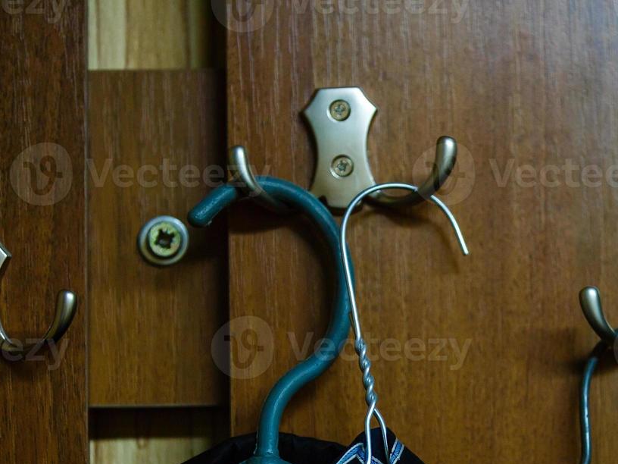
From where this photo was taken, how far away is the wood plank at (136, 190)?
About 545mm.
